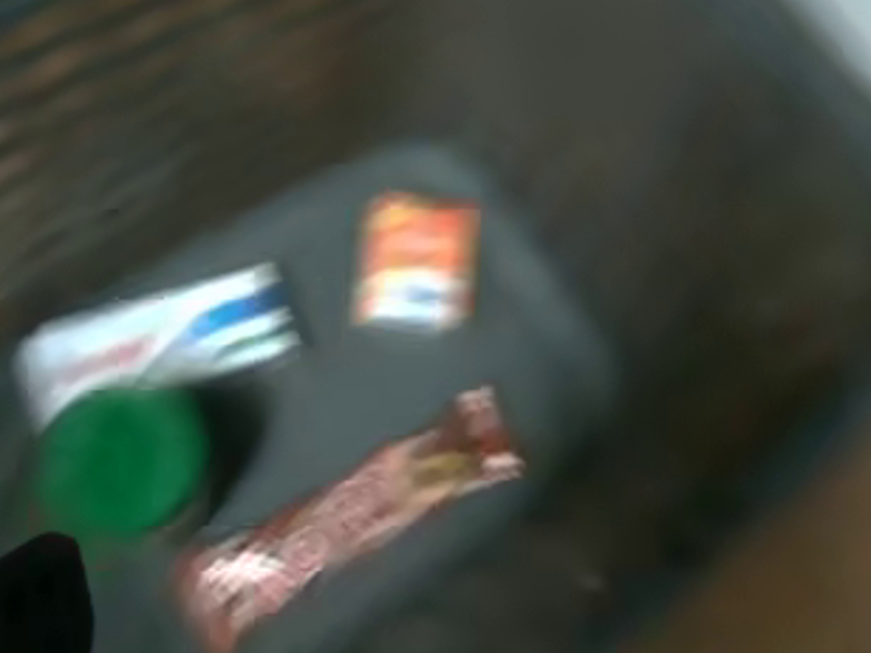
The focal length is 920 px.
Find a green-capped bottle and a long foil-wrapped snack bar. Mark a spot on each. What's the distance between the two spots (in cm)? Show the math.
Green-capped bottle: at (123, 462), depth ≈ 39.2 cm
Long foil-wrapped snack bar: at (346, 513), depth ≈ 47.7 cm
Gap in the image plane ≈ 9.4 cm
Depth gap = 47.7 - 39.2 = 8.5 cm
Total distance = √(gap in the image plane² + depth gap²) = √(9.4² + 8.5²) = 12.7 cm
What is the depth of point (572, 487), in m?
0.51
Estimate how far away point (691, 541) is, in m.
0.27
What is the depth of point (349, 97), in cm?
49.3
